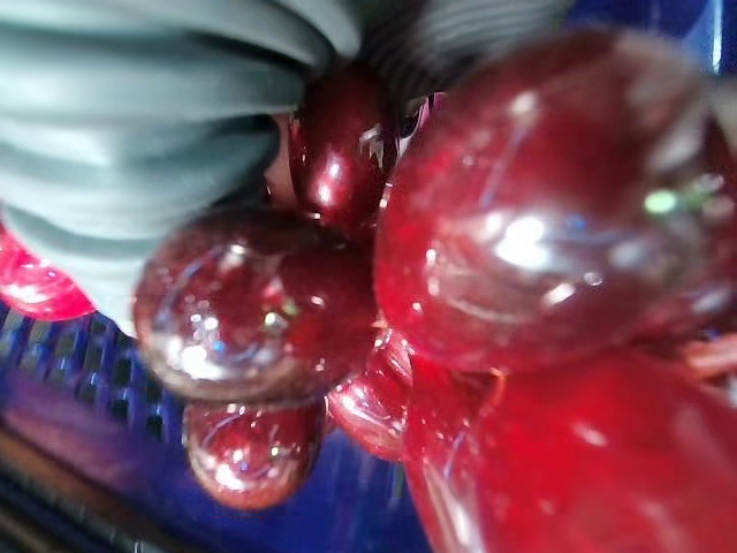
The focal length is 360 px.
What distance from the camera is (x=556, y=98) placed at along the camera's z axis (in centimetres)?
6.2

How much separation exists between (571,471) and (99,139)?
0.09 metres

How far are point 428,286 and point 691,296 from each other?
0.139 feet

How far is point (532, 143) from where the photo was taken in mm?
62

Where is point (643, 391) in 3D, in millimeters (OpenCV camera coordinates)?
(45, 15, 57)

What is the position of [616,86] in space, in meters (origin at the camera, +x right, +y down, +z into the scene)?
(0.044, -0.034, 0.061)

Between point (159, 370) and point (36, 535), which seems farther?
point (36, 535)

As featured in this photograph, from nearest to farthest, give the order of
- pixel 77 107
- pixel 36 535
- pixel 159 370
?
pixel 77 107 → pixel 159 370 → pixel 36 535

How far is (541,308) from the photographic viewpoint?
2.57 inches

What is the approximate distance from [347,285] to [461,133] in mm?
35

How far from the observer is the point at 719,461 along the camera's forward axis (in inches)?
2.24

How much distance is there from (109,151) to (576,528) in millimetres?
109

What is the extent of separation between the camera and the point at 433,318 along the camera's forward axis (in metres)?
0.08

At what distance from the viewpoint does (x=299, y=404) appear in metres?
0.07

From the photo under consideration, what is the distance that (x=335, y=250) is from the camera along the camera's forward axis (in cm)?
7.1

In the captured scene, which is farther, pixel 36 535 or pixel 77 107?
pixel 36 535

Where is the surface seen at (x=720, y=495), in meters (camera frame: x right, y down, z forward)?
(0.056, 0.030, 0.055)

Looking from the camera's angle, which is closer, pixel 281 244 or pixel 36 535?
pixel 281 244

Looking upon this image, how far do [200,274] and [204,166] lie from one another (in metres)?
0.02

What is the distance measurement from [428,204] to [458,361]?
3.3cm

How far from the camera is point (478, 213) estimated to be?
0.07 m

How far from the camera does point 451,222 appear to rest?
2.70 inches

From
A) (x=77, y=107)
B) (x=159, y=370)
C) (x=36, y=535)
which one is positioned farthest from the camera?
(x=36, y=535)
